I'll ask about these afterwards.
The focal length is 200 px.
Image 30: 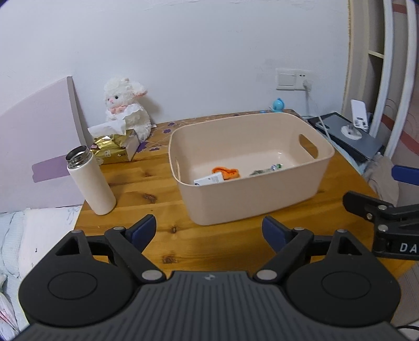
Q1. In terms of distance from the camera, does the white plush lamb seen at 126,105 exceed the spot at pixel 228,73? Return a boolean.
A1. False

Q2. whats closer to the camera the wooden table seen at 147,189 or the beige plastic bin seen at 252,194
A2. The beige plastic bin.

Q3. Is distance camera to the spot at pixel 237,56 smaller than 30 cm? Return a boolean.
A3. False

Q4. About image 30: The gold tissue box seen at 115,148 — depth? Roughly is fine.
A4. About 54 cm.

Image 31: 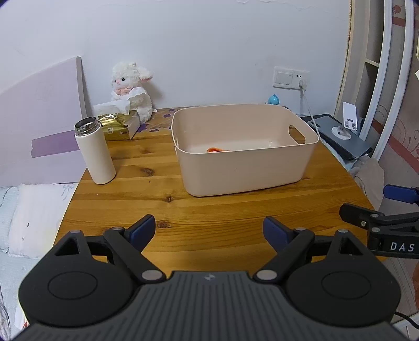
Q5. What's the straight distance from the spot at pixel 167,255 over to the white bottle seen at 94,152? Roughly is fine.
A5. About 26 cm.

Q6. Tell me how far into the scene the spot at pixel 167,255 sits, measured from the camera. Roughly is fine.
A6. About 30 cm.

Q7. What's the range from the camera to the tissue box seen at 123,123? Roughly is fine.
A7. About 56 cm.

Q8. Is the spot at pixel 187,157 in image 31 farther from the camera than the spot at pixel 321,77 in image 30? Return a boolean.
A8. False

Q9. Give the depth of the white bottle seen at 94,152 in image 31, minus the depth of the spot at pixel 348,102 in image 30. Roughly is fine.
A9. -38 cm.

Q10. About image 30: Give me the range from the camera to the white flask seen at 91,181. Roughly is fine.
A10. About 34 cm.

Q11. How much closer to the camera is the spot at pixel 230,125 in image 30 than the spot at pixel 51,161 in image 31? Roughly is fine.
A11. 25 cm.

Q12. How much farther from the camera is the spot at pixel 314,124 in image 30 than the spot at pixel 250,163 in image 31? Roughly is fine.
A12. 39 cm.

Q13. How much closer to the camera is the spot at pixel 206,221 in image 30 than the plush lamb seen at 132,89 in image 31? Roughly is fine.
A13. 26 cm.

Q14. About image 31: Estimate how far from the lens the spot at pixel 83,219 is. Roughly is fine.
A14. About 34 cm.

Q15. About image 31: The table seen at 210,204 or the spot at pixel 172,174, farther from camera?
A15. The spot at pixel 172,174.

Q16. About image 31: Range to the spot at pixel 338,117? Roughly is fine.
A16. About 86 cm.

